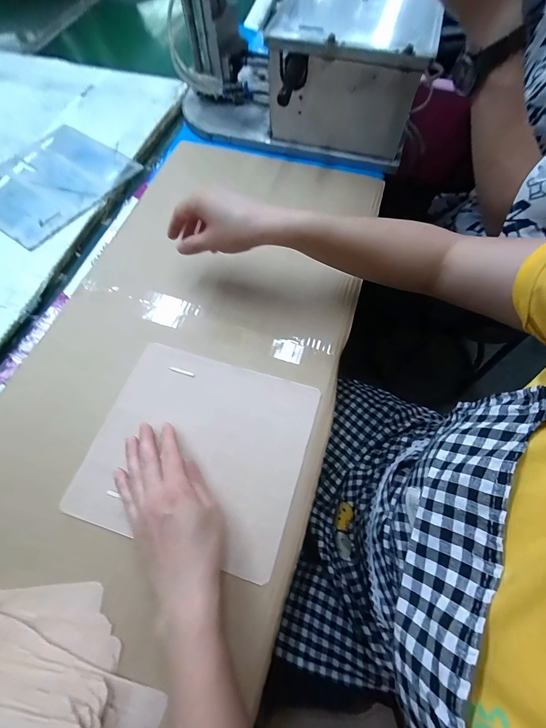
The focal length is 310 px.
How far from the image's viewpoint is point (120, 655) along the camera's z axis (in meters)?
0.26

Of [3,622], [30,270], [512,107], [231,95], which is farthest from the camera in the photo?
[231,95]

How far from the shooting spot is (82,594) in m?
0.28

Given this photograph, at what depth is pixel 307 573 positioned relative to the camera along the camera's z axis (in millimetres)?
475

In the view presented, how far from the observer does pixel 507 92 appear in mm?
345

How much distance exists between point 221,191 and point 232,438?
0.26 metres

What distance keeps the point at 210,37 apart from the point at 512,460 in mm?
708

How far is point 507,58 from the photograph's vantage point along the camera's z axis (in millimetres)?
331

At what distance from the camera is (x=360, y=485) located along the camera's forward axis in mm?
478

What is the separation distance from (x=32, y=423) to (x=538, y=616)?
46.6 cm

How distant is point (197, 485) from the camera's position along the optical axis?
295 millimetres

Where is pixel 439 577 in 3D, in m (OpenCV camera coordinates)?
(0.116, 0.150, 0.212)

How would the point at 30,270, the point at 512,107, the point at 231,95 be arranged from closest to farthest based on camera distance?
the point at 512,107
the point at 30,270
the point at 231,95

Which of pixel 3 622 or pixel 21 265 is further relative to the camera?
pixel 21 265

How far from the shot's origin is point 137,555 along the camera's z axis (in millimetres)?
281

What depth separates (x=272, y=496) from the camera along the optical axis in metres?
0.31

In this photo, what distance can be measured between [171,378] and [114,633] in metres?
0.23

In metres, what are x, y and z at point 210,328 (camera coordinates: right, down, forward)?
(-0.077, -0.043, 0.393)

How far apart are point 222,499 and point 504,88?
1.747 ft

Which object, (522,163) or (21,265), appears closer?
(522,163)

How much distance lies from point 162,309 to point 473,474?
37.2cm

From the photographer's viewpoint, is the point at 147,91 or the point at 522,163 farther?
the point at 147,91

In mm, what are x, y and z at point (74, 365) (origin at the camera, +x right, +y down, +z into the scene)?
(-240, 4, 386)
